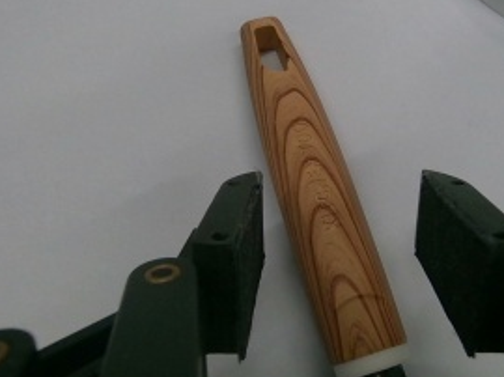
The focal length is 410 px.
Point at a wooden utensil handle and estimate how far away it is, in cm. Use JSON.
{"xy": [350, 292], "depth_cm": 10.3}
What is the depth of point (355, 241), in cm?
10.9
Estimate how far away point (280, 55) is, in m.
0.142
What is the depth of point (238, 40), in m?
0.155
